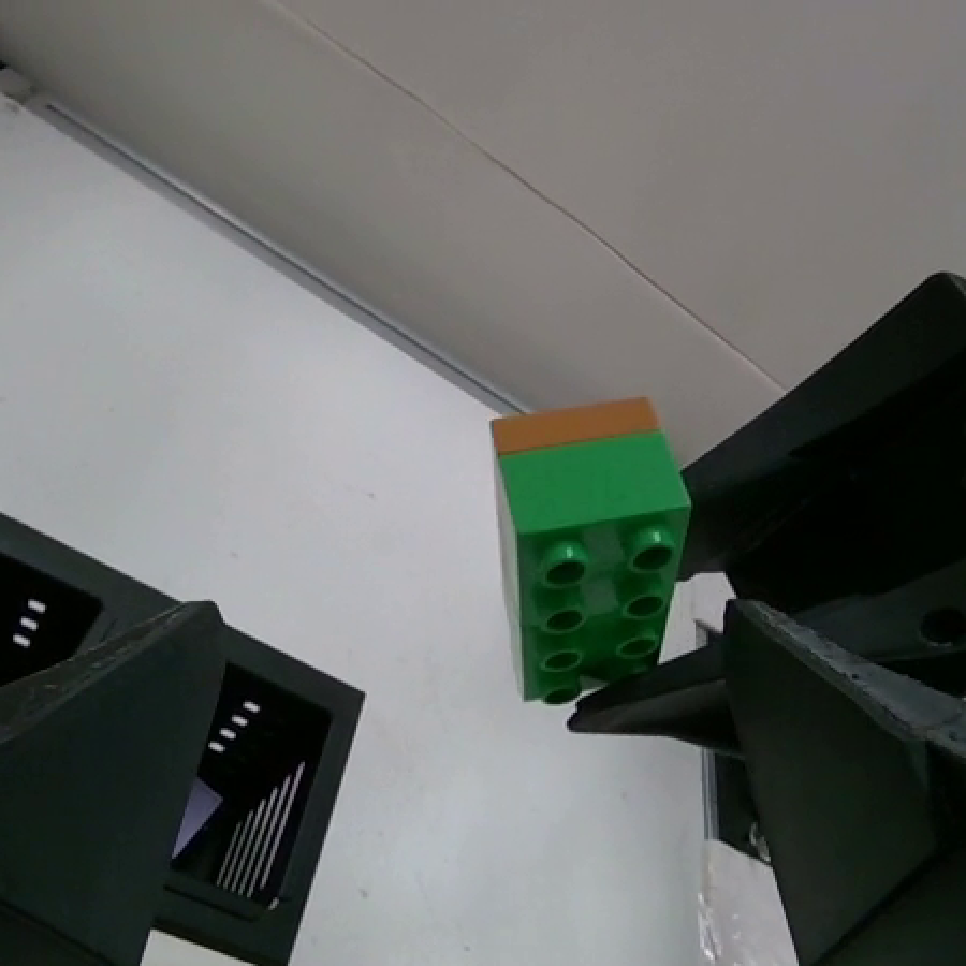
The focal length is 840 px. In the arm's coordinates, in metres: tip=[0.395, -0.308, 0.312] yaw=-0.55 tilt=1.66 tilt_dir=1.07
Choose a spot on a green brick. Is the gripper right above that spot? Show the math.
Green brick: pixel (591, 514)
Where the gripper would land: (180, 916)
Error right in the picture ≈ 0.010 m
Error up in the picture ≈ 0.009 m
Picture right, in the arm's axes = (cos(yaw), sin(yaw)) = (cos(-0.55), sin(-0.55)) = (0.853, -0.523)
Picture up, in the arm's axes = (-sin(yaw), cos(yaw)) = (0.523, 0.853)
Move = error right · picture right + error up · picture up = 0.010 · (0.853, -0.523) + 0.009 · (0.523, 0.853) = (0.013, 0.002) m
Target = tip + move = (0.395, -0.308) + (0.013, 0.002) = (0.408, -0.306) m
Distance to move = √(0.013² + 0.002²) = 0.013 m
Lined up (within 0.02 m)? 0.013 < 0.02, so yes
